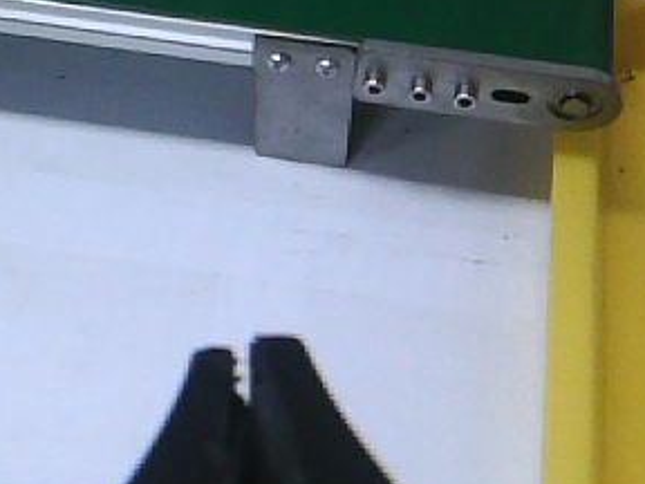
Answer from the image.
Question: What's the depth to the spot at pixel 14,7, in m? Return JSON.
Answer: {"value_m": 0.346}

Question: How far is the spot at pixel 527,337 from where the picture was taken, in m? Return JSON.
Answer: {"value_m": 0.373}

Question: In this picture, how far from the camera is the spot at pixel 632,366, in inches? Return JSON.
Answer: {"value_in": 14.5}

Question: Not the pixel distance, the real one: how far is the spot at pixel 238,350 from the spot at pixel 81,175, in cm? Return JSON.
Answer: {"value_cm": 8.9}

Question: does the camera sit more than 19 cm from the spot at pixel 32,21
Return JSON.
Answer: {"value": true}

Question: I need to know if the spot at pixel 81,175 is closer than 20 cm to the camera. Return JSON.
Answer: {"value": false}

